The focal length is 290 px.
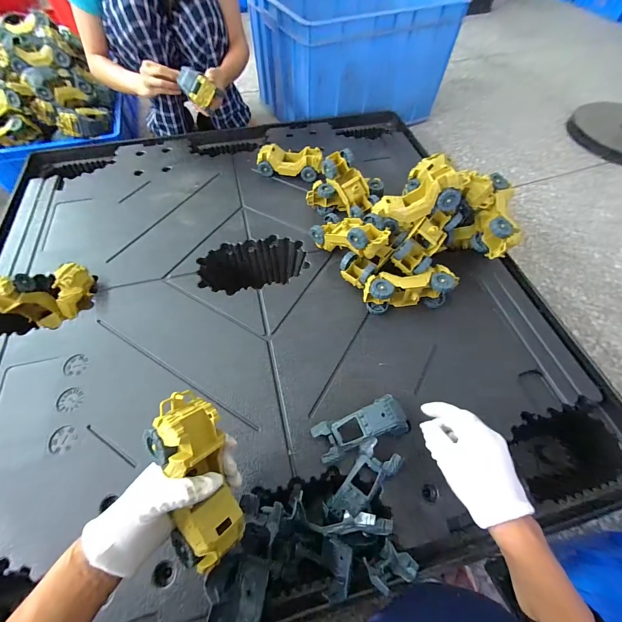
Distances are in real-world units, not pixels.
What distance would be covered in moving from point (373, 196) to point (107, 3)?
75.2cm

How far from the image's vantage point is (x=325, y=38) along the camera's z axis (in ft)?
2.55

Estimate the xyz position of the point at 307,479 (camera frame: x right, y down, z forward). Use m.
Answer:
(-0.005, 0.237, 0.408)

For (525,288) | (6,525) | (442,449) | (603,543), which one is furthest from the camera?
(525,288)

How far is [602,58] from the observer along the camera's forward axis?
138.6 cm

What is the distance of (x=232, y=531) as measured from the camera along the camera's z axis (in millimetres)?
300

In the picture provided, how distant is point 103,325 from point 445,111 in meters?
1.37

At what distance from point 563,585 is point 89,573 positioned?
0.40 metres

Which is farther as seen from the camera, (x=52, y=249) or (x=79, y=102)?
(x=79, y=102)

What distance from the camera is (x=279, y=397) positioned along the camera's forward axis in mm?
467

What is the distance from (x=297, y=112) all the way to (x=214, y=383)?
0.92 m

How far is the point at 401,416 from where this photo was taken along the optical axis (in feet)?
1.40

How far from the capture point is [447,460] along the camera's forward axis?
325 mm

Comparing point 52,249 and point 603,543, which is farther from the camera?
point 52,249

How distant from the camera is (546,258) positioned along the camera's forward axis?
78.6 cm

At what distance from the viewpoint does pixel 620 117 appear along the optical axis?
1.03 m

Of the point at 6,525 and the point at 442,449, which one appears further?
the point at 6,525

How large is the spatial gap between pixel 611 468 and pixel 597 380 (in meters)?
0.14

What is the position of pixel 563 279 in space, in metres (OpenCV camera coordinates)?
(0.648, -0.080, 0.748)

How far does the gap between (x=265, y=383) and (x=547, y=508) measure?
45.6 cm

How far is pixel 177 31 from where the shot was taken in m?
0.73

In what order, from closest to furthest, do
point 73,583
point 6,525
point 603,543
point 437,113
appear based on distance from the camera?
point 73,583 → point 6,525 → point 603,543 → point 437,113

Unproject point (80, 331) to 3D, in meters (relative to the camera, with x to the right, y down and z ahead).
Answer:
(-0.416, 0.037, 0.525)
